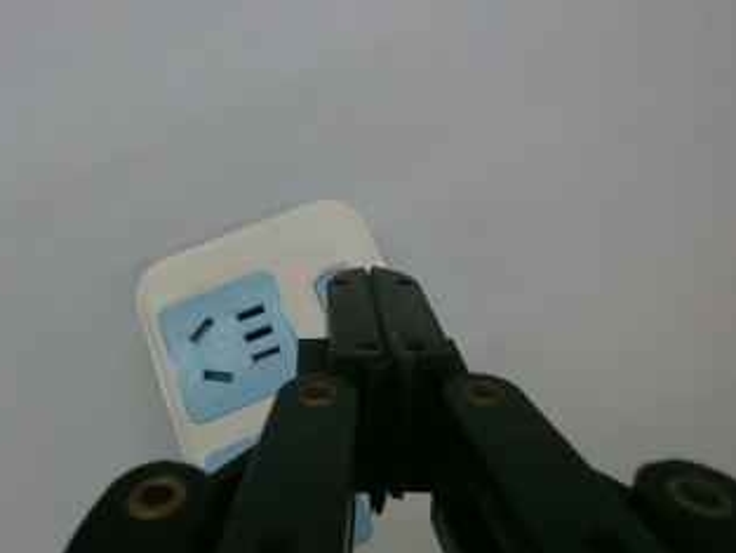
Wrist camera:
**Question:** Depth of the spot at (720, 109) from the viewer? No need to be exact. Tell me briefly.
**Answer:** About 21 centimetres from the camera.

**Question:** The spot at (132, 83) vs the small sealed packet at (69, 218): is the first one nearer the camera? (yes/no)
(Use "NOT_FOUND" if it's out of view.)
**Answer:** NOT_FOUND

